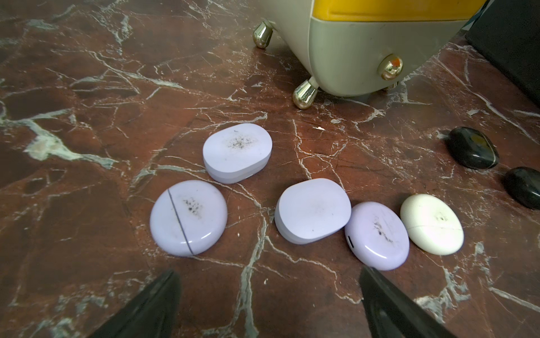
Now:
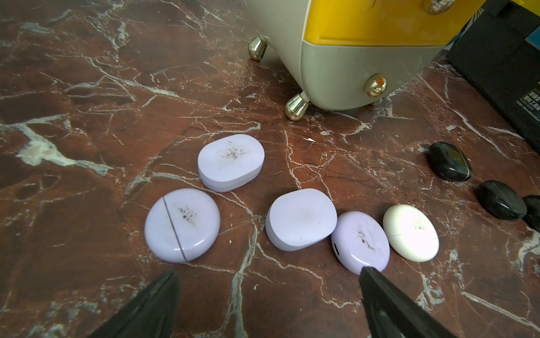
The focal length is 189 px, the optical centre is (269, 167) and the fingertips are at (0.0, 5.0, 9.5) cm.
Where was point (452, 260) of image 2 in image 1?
[477, 253]
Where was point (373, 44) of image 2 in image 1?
[389, 19]
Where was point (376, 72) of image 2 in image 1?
[390, 52]
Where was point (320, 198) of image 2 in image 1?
[332, 189]
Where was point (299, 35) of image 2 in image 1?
[307, 12]
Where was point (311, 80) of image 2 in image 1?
[320, 63]
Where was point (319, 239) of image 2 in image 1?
[332, 231]
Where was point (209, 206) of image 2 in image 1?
[216, 198]
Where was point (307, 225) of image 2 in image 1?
[319, 216]
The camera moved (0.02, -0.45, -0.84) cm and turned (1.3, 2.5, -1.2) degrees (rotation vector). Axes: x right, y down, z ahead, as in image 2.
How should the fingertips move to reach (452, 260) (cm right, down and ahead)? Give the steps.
In image 1: (477, 253)
Lens distortion: small
With the camera's turn undone = (477, 253) rotated by (-1.3, -2.5, 1.2) degrees = (460, 258)
Disparity in x = 460 - 452 = 8 px, too small to triangulate
Depth: about 19.0 cm
Right of the camera: about 18.4 cm
Down from the camera: about 8.7 cm
From the fingertips = (right, down, depth) - fingertips = (18.4, 8.7, 19.0) - (0.0, 5.0, 9.5) = (18.4, 3.7, 9.5) cm
Between the fingers? no
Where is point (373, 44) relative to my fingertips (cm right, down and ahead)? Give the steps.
In image 1: (389, 19)
Lens distortion: small
With the camera's turn undone = (389, 19) rotated by (-1.3, -2.5, 1.2) degrees = (379, 32)
Disparity in y = 32 - 44 = -12 px
Pixels from centre = 32 - 167 = -135 px
Depth = (focal length * move down - pixels from centre * move ahead) / disparity = (189 * (-0.45) - (-135) * (-0.84)) / (-12) = (-85.05 - 113.4) / (-12) = -198.45 / (-12) = 16.5 cm
Right of the camera: about 9.1 cm
Down from the camera: about -10.1 cm
From the fingertips = (right, down, depth) - fingertips = (9.1, -10.1, 16.5) - (0.0, 5.0, 9.5) = (9.1, -15.1, 7.0) cm
Between the fingers? no
